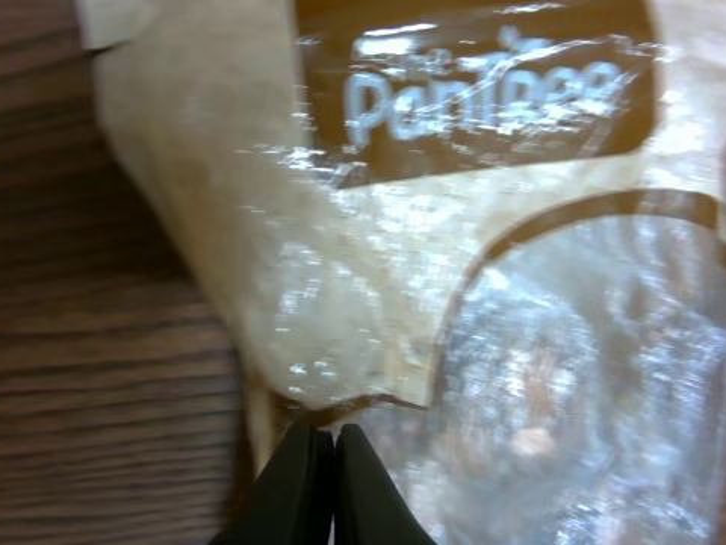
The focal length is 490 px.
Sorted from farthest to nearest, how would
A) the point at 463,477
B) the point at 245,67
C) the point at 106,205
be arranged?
the point at 463,477 > the point at 106,205 > the point at 245,67

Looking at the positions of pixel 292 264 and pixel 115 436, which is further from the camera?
pixel 115 436

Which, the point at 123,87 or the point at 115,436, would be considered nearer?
the point at 123,87

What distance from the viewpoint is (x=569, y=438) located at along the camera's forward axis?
0.152 metres

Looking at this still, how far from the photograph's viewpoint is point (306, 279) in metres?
0.101

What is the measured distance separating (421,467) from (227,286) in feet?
0.257

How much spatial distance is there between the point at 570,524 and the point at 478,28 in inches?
5.98

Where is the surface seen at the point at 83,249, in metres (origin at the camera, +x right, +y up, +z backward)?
(-0.067, 0.006, -0.113)

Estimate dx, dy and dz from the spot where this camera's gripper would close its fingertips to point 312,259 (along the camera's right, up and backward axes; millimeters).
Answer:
(-2, 37, -6)

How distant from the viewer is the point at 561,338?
14.1cm

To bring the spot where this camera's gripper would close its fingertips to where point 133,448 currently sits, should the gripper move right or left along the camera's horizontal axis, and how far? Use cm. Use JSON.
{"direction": "left", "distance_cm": 5.4}

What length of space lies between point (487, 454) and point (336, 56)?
114mm

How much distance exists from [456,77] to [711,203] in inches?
4.11

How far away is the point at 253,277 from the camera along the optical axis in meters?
0.099

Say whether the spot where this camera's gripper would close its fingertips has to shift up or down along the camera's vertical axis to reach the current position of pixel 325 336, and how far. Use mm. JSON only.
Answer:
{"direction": "up", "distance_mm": 20}

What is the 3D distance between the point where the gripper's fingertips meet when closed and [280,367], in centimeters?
1.9

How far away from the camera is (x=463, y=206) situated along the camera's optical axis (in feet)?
0.354

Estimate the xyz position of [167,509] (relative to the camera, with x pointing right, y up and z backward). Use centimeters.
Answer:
(-5.6, -6.8, -13.5)

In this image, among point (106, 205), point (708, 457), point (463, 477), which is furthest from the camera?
point (708, 457)

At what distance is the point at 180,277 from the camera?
121mm

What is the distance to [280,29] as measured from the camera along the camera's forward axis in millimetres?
92

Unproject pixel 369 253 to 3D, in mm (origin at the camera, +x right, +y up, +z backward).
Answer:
(1, 4, -104)

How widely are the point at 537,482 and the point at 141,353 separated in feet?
0.400

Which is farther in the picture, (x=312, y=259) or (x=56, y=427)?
(x=56, y=427)

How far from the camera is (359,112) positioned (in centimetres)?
9.7

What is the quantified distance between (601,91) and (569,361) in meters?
0.073

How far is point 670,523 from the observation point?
186mm
